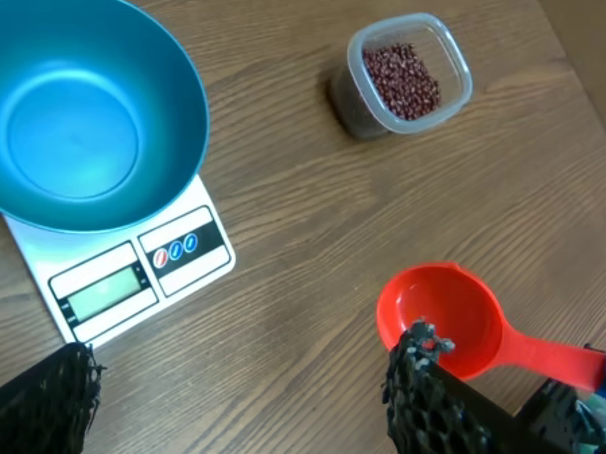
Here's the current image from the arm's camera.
Turn this picture through a full turn: is the white plastic scale @ (112, 276) then on the left or right of it? Left.
If the robot kept only the right half of the image, would the white plastic scale @ (112, 276) still be visible? No.
Which side of the image centre is crowded by the round blue plastic bowl @ (66, 104), left or right? Left.
